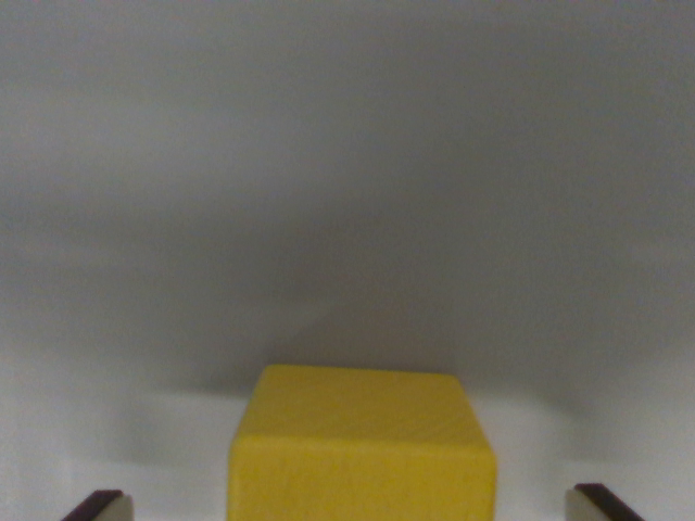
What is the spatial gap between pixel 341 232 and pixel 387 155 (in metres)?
0.019

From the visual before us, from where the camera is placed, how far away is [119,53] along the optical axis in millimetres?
138

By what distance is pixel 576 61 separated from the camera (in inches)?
5.42

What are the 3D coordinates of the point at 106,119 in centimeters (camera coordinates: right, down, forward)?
(-5.1, -3.1, 14.0)

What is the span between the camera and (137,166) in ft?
0.464

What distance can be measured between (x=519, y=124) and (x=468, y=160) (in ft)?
0.042

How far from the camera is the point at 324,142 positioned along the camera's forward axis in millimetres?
141

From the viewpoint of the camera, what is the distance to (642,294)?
14.4 cm

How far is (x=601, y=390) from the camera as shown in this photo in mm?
147

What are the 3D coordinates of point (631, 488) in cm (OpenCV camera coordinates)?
(6.2, 4.9, 15.0)

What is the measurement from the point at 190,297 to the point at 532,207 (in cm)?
7.6

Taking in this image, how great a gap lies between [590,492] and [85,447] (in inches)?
4.24

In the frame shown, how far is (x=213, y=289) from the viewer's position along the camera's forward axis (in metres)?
0.145

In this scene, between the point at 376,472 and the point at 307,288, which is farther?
the point at 307,288

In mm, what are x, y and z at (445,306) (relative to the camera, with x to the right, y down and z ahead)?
(20, 8, 145)

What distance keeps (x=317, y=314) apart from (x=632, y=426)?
74 millimetres

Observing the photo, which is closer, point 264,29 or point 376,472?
point 376,472

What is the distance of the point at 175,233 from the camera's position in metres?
0.143

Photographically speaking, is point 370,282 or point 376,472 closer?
point 376,472

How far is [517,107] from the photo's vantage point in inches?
5.48
